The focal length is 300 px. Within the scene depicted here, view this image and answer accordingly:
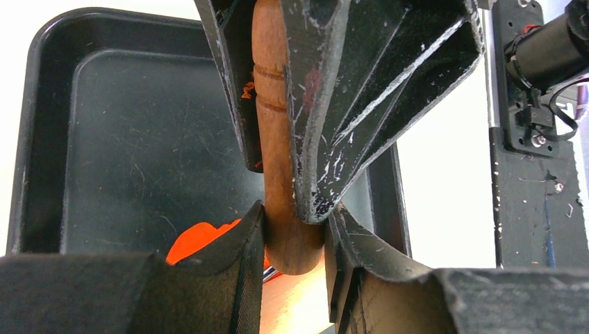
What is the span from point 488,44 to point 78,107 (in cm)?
39.7

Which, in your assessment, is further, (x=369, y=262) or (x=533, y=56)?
(x=533, y=56)

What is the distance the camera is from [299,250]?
12.6 centimetres

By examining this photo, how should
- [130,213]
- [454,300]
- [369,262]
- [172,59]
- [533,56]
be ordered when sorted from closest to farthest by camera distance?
1. [454,300]
2. [369,262]
3. [130,213]
4. [172,59]
5. [533,56]

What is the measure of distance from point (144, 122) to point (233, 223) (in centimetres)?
9.2

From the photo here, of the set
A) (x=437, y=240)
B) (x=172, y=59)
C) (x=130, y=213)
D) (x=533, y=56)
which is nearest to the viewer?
(x=130, y=213)

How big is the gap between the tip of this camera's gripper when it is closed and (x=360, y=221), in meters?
0.11

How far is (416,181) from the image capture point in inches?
10.54

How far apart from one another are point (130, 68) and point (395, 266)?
229 mm

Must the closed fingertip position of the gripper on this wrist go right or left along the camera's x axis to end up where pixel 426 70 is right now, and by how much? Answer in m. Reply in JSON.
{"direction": "right", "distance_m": 0.042}

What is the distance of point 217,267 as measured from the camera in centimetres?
6.9

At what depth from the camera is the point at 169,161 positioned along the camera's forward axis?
20.4cm

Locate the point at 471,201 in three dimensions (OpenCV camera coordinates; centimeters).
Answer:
(16.4, 3.3, 28.3)

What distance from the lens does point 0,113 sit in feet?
0.59

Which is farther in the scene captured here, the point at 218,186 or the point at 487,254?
the point at 487,254

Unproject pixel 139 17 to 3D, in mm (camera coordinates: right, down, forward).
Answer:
(-106, -98, 196)

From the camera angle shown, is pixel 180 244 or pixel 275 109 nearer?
pixel 275 109

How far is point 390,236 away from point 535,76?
235mm

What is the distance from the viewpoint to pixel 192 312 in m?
0.04

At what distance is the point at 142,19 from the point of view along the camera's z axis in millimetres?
196

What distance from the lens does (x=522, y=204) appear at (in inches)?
11.76

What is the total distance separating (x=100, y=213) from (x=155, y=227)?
1.33 inches

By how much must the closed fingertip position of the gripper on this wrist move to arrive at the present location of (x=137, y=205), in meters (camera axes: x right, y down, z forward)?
(-0.105, 0.006, 0.043)

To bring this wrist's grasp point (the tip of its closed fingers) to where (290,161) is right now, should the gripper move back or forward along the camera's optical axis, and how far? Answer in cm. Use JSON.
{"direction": "back", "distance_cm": 4.4}

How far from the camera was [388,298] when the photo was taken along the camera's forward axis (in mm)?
49

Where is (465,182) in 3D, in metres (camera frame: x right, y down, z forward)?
(0.159, 0.015, 0.285)

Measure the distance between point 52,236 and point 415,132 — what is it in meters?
0.28
